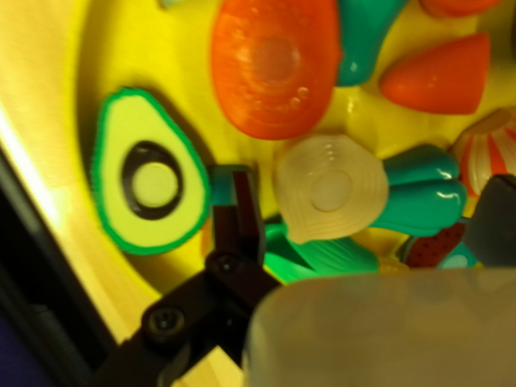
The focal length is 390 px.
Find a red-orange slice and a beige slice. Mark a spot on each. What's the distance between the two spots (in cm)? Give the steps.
Red-orange slice: at (274, 66), depth ~ 14.0 cm
Beige slice: at (333, 185), depth ~ 16.7 cm
Offset across the image ~ 5.2 cm
Depth offset = 16.7 - 14.0 = 2.7 cm
Total distance = sqrt(offset across the image**2 + depth offset**2) = sqrt(5.2**2 + 2.7**2) = 5.9 cm
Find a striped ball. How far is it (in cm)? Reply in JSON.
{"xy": [502, 152], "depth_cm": 18.5}
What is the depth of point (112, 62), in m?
0.154
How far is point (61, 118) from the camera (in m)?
0.166
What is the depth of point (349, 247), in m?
0.186
